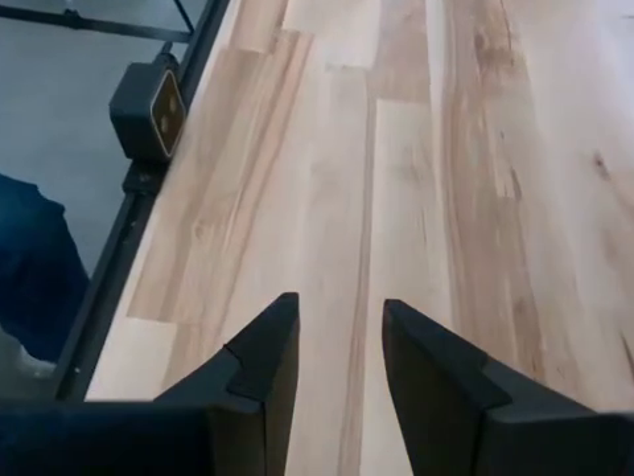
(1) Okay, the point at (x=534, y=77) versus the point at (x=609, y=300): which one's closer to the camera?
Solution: Closer: the point at (x=609, y=300)
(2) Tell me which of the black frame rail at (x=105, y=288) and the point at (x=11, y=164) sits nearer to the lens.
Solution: The black frame rail at (x=105, y=288) is closer to the camera.
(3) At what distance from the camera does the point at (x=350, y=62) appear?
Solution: It's 360 mm away.
